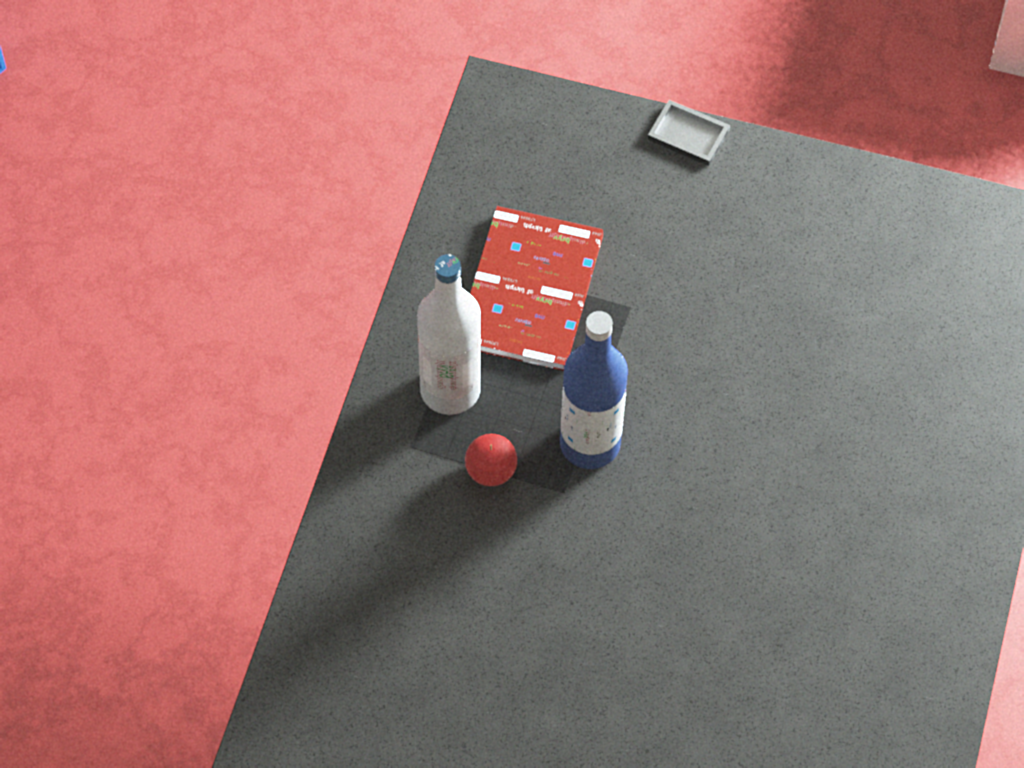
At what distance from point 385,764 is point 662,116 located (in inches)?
38.53

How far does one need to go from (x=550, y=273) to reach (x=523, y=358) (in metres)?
0.125

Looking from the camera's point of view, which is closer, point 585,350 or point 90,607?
point 585,350

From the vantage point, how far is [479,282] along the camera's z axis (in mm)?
3462

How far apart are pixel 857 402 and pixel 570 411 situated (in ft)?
1.311

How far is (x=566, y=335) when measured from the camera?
3.425 metres

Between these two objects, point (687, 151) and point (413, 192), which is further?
point (413, 192)

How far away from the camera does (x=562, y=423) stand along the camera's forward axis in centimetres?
330.5

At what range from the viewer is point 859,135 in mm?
4340

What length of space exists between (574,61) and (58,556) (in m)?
1.185

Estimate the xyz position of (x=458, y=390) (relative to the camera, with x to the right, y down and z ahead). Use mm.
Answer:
(-66, 8, 3335)

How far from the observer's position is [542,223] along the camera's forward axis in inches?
138.02

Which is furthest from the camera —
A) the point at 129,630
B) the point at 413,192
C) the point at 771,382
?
the point at 413,192

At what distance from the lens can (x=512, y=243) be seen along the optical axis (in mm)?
3490

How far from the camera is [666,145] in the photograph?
3.579m

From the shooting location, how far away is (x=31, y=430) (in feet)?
13.348

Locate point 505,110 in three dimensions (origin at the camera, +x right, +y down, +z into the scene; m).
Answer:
(-0.009, -0.368, 3.611)
